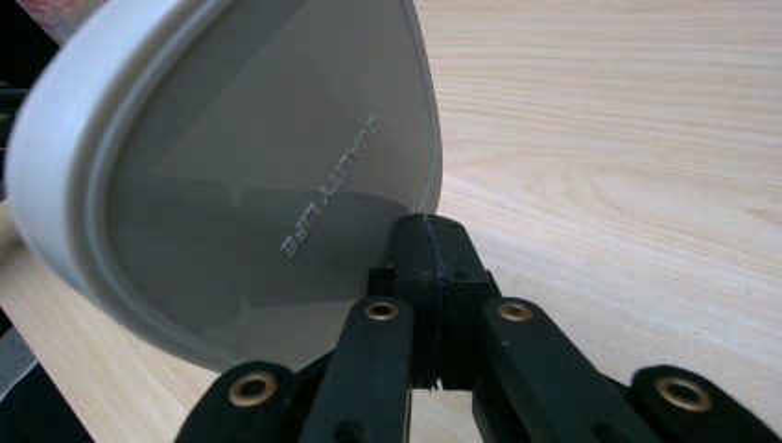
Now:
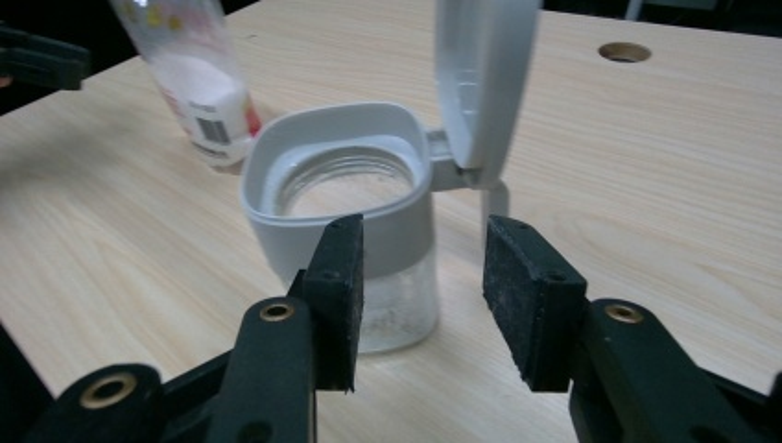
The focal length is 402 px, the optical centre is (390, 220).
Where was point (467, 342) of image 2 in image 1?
hidden
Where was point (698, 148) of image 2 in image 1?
[747, 49]
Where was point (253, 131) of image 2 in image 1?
hidden
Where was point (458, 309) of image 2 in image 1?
hidden
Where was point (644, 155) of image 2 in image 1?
[674, 75]
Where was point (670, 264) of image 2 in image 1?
[710, 215]
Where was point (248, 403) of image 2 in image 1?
on the gripper
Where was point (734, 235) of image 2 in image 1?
out of view
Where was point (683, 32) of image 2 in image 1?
out of view
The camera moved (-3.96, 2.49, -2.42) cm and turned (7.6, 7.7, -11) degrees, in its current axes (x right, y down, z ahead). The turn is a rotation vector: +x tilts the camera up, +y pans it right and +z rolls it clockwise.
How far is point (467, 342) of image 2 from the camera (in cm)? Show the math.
Same point in image 1: hidden, so can't triangulate
Estimated depth ≈ 20.8 cm
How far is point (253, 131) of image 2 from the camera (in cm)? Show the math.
Same point in image 1: hidden, so can't triangulate
Estimated depth ≈ 30.4 cm
